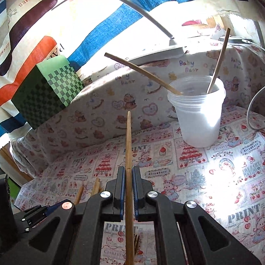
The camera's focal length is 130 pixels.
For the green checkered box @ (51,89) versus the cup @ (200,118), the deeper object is the green checkered box.
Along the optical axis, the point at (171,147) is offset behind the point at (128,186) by 130 mm.
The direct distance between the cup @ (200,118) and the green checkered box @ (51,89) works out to 293 mm.
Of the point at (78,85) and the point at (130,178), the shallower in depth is the point at (130,178).
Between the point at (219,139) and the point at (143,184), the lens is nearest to the point at (143,184).
